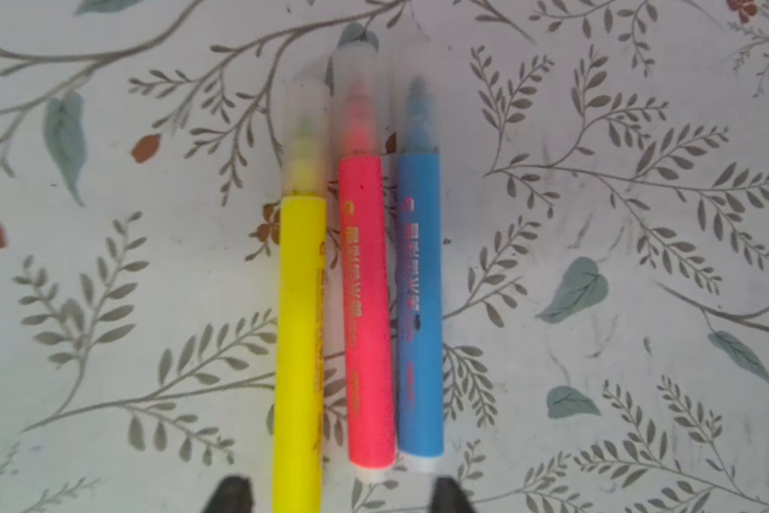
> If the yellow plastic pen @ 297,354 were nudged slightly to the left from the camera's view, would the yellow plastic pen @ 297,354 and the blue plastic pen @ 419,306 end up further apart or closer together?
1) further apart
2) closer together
1)
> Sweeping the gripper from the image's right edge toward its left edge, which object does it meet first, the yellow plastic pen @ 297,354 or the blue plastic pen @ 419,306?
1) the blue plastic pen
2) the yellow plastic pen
1)
